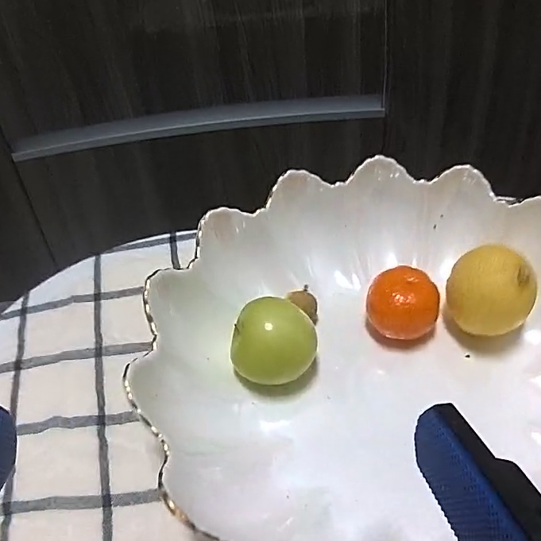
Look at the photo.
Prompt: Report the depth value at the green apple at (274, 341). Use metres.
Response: 0.251

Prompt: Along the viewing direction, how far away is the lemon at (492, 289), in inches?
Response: 9.5

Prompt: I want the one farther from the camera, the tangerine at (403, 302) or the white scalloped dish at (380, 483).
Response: tangerine

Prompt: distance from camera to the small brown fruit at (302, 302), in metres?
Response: 0.284

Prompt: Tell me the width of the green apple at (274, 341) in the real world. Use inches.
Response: 1.8

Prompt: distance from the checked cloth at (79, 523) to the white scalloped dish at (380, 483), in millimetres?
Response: 161

